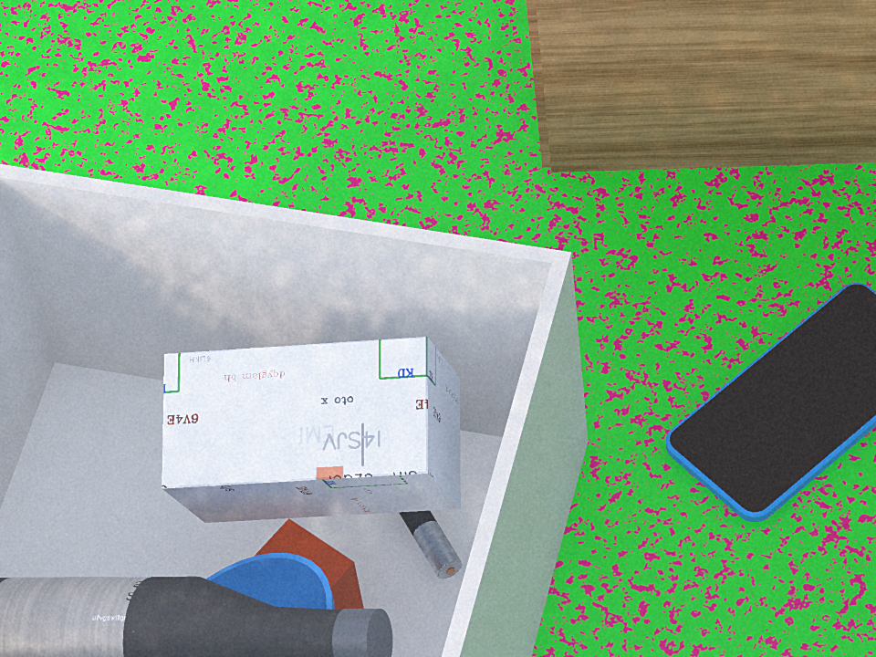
1. depth of the box at (312, 430)
Report lengths in meters.
1.6
2. Report the depth value at the battery at (432, 543). Report lengths in meters.
1.7
3. How far off is the phone at (787, 410) from whoever took this picture? Report lengths in meters.
1.7
4. how far is it the spot at pixel (54, 549) to the battery at (432, 543)
Report lengths in meters.
0.2
5. distance camera the spot at pixel (317, 322)
Report lengths in meters.
1.7
6. Depth estimate for the spot at pixel (54, 549), please. Report lengths in meters.
1.7
7. Quick one: depth of the spot at pixel (503, 286)? Report lengths in meters.
1.6
8. Report the depth value at the spot at pixel (201, 408). Report lengths in meters.
1.6
